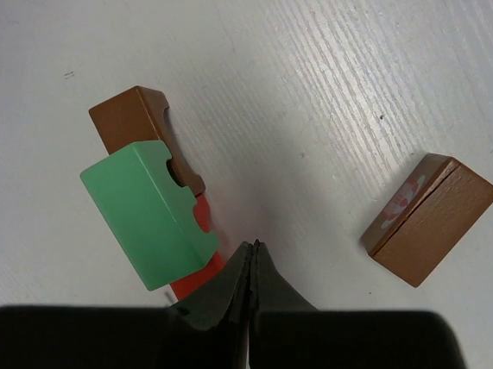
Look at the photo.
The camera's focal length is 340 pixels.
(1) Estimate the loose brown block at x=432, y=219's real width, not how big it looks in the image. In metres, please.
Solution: 0.039 metres
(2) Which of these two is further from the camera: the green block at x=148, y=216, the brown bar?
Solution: The brown bar
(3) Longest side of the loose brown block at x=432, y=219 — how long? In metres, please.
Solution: 0.058 metres
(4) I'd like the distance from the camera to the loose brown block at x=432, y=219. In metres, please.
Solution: 0.156 metres
